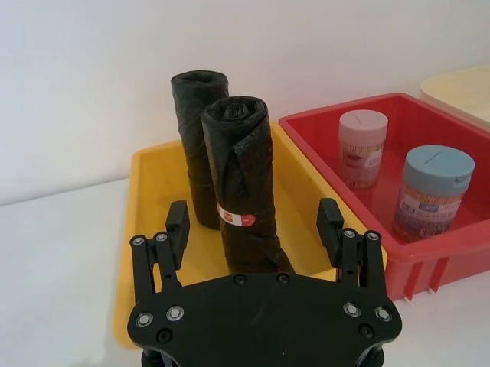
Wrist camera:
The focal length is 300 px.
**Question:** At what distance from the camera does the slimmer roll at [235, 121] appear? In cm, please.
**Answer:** 17.0 cm

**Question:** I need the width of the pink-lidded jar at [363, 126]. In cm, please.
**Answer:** 4.4 cm

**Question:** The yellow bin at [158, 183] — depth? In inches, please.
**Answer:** 15.5 in

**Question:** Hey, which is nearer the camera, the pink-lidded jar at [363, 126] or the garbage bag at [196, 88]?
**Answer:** the garbage bag

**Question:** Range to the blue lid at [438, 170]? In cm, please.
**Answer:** 24.4 cm

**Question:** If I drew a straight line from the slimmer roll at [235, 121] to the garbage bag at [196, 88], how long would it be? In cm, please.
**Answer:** 9.1 cm

